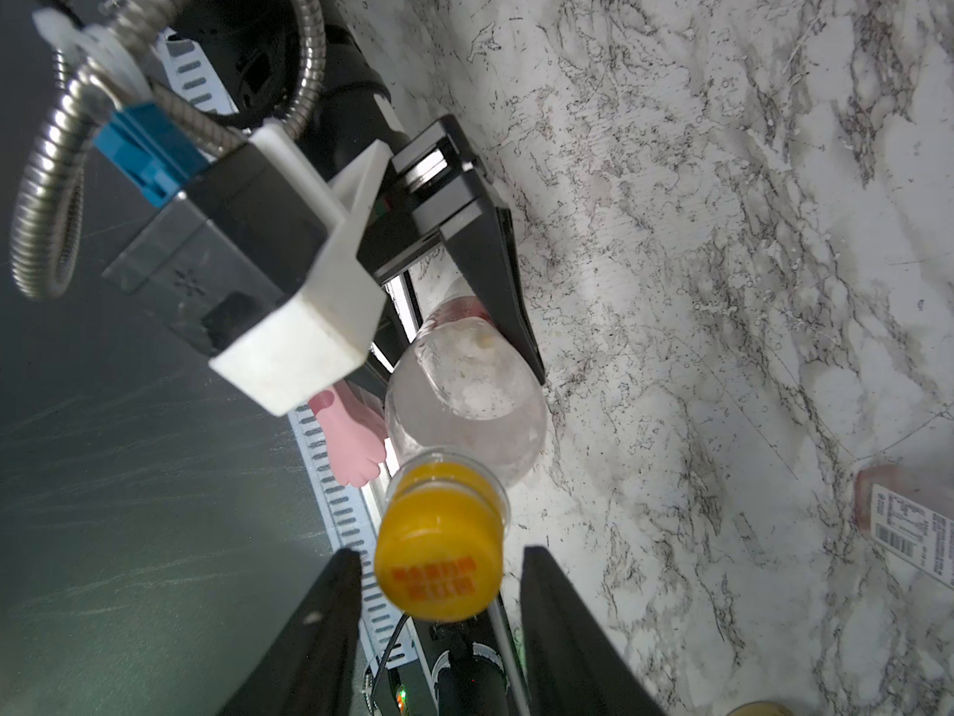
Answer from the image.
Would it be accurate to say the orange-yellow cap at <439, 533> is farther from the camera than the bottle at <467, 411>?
No
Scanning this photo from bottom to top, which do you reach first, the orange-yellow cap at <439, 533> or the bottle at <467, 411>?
The orange-yellow cap
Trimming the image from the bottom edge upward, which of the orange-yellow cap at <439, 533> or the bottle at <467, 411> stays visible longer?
The bottle
